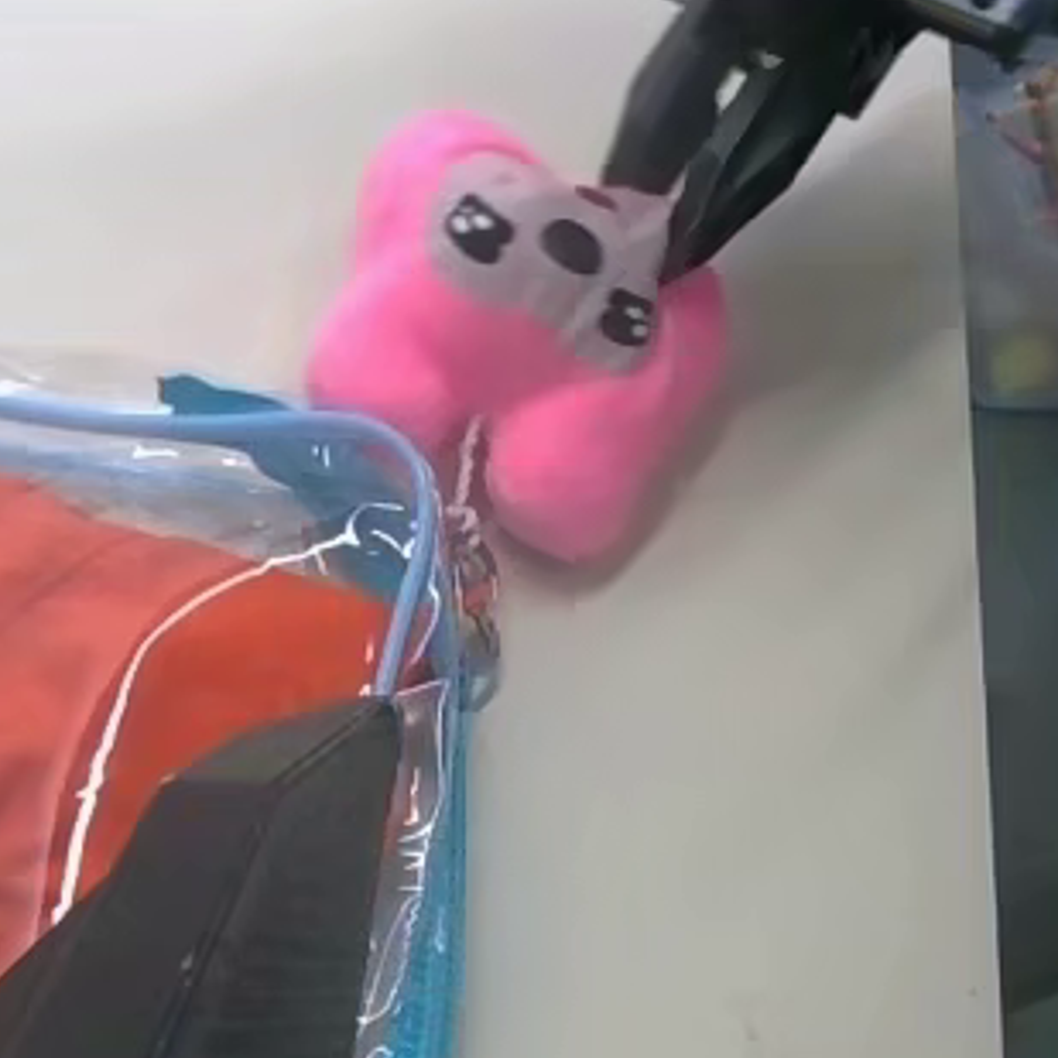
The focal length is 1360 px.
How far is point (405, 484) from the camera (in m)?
0.271
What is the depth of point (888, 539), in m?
0.313
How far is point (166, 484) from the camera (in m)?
0.271
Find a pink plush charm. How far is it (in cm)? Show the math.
Pixel: (498, 299)
Endpoints: (352, 266), (696, 419)
Apparent size = sqrt((696 - 352)**2 + (419 - 266)**2) = 376 px
True size ~ 8.3 cm
Depth = focal length * true size / apparent size = 1360 * 8.3 / 376 = 30.0 cm
